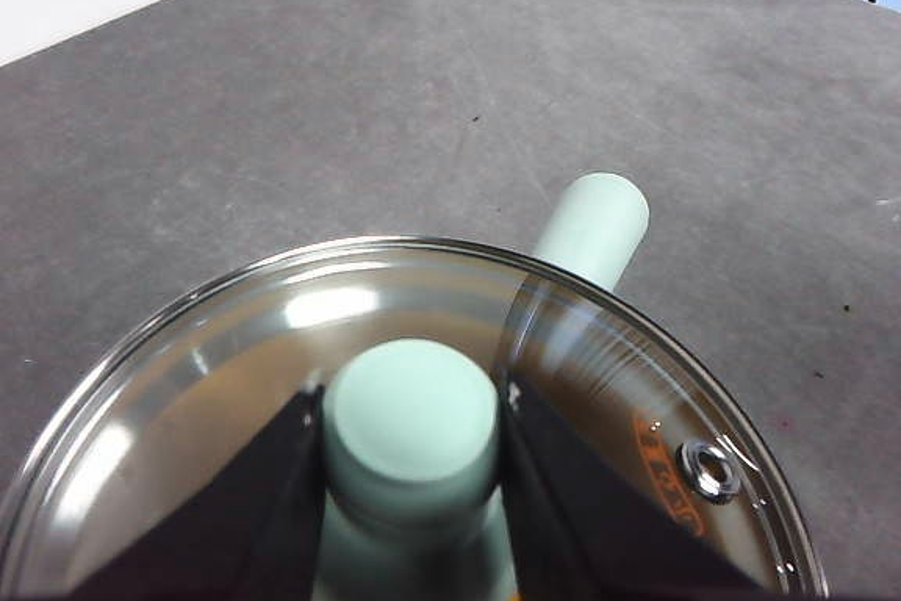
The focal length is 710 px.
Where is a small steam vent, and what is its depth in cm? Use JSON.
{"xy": [710, 468], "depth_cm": 15.5}
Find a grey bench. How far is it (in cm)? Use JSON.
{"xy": [368, 72], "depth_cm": 51.8}
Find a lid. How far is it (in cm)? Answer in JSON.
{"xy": [211, 403], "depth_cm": 16.8}
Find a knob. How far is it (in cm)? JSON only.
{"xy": [413, 421], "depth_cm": 11.0}
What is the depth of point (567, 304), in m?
0.18
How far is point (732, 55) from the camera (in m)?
0.55
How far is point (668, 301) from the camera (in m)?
0.38
